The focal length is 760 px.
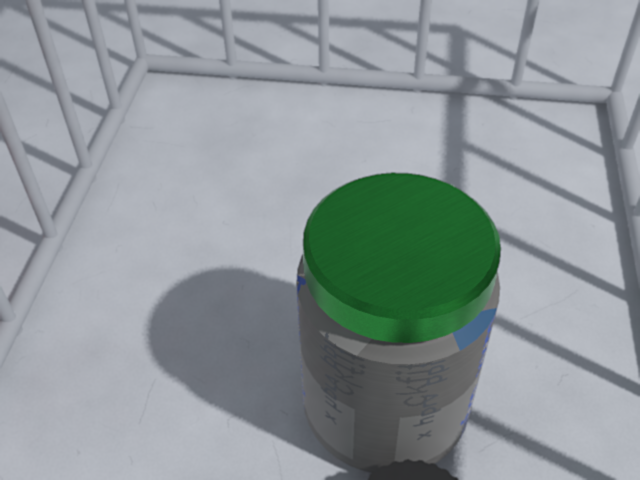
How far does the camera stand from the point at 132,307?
1.088 ft

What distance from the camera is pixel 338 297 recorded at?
21.3cm

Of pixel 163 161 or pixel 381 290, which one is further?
pixel 163 161

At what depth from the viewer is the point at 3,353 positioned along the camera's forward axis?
308mm

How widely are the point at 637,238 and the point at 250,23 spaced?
0.269 metres

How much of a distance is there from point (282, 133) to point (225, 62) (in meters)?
0.062

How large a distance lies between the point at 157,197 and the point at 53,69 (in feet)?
0.256

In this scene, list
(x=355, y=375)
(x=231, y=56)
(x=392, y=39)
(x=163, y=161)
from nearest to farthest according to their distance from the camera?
(x=355, y=375) < (x=163, y=161) < (x=231, y=56) < (x=392, y=39)

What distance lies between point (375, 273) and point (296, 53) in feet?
0.896

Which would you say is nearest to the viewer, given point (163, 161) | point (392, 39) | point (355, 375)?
point (355, 375)

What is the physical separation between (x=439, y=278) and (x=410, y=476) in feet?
0.246

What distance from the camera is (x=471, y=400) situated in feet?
0.866

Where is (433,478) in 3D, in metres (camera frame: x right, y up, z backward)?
(0.037, -0.078, -0.249)

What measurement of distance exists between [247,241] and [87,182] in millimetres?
87

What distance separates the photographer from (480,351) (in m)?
0.236

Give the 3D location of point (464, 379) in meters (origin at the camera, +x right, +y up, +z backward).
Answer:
(0.045, -0.044, -0.239)

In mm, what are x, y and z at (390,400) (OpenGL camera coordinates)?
(22, -49, -234)

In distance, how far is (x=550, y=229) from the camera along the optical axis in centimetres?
35.9

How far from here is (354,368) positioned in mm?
227

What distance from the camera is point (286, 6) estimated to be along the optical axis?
0.494m

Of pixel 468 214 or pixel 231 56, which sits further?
pixel 231 56

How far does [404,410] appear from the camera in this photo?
0.239 metres
